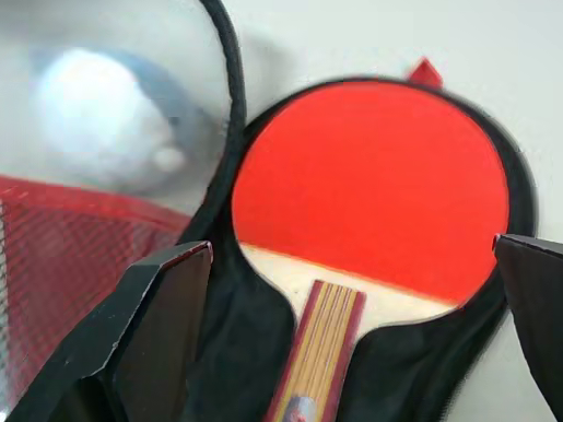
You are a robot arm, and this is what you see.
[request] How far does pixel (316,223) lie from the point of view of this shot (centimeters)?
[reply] The camera is 23.0 cm from pixel (316,223).
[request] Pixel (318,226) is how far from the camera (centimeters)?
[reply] The camera is 22.8 cm from pixel (318,226).
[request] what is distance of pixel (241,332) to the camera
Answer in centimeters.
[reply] Around 20.5 cm.
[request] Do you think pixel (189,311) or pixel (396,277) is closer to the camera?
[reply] Pixel (189,311) is closest.
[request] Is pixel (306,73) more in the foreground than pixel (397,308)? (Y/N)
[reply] N
